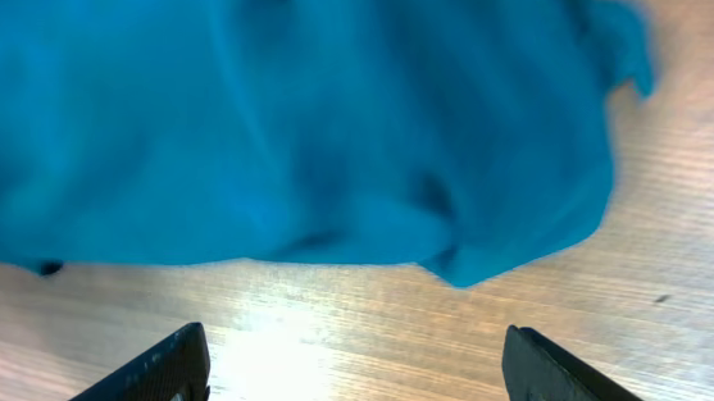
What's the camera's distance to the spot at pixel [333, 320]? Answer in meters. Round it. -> 0.23m
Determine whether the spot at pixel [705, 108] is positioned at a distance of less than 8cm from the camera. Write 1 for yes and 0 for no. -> 0
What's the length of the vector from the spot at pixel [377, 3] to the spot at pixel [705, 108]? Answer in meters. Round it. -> 0.14m
